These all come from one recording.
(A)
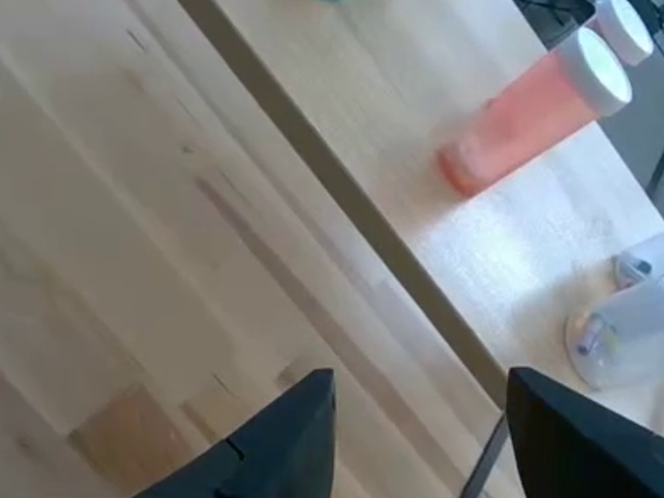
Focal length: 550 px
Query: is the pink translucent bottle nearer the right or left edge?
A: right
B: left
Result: A
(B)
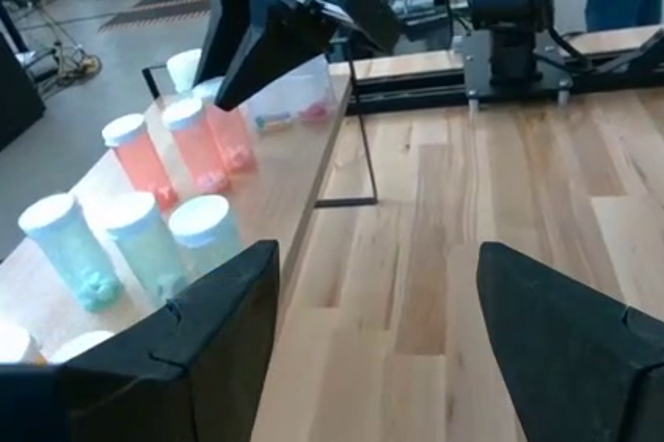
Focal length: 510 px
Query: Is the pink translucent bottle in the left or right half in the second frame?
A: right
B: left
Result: B
